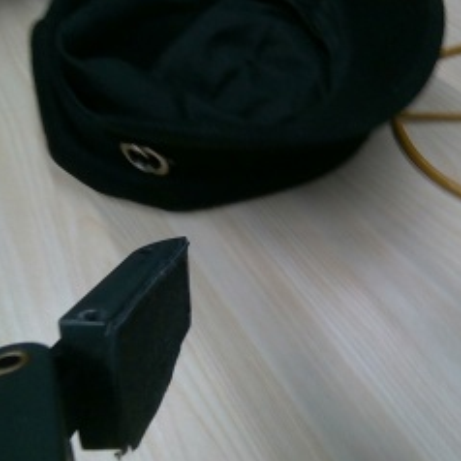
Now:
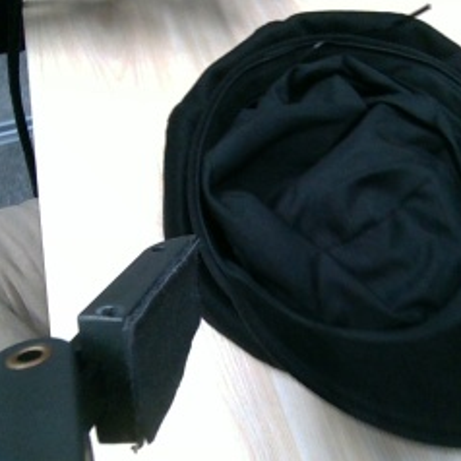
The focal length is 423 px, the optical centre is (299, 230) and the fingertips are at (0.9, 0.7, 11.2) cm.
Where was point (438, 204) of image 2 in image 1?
[286, 43]
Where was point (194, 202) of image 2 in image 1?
[56, 71]
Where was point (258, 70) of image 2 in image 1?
out of view
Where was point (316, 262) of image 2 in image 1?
[182, 100]
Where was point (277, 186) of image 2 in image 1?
[145, 62]
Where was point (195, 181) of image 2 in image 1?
[56, 54]
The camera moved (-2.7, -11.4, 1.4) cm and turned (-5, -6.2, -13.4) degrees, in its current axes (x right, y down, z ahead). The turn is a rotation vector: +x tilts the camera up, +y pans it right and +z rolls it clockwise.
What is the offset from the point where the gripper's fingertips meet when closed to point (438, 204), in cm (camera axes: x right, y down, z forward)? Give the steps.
In image 1: (286, 43)
Lens distortion: small
Without the rotation = (286, 43) rotated by (5, 6.2, 13.4) degrees = (382, 3)
Parallax in y = 3 - 204 = -201 px
Pixels from centre = 3 - 230 = -227 px
Depth = (focal length * move down - pixels from centre * move ahead) / parallax = (423 * (-11.4) - (-227) * 1.4) / (-201) = (-4822.2 - (-317.8)) / (-201) = -4504.4 / (-201) = 22.4 cm
Right of the camera = (x - centre x) * depth / focal length = (438 - 299) * 22.4 / 423 = 7.4 cm
Down from the camera = (y - centre y) * depth / focal length = (204 - 230) * 22.4 / 423 = -1.4 cm
From the fingertips = (right, down, depth) - fingertips = (7.4, -1.4, 22.4) - (0.9, 0.7, 11.2) = (6.5, -2.1, 11.2) cm
Between the fingers? no
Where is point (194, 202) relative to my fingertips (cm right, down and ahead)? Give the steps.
In image 1: (56, 71)
Lens distortion: small
Without the rotation = (56, 71) rotated by (5, 6.2, 13.4) degrees = (151, -10)
Parallax in y = -10 - 202 = -212 px
Pixels from centre = -10 - 230 = -240 px
Depth = (focal length * move down - pixels from centre * move ahead) / parallax = (423 * (-11.4) - (-240) * 1.4) / (-212) = (-4822.2 - (-336)) / (-212) = -4486.2 / (-212) = 21.2 cm
Right of the camera = (x - centre x) * depth / focal length = (194 - 299) * 21.2 / 423 = -5.3 cm
Down from the camera = (y - centre y) * depth / focal length = (202 - 230) * 21.2 / 423 = -1.4 cm
From the fingertips = (right, down, depth) - fingertips = (-5.3, -1.4, 21.2) - (0.9, 0.7, 11.2) = (-6.2, -2.1, 10.0) cm
Between the fingers? no
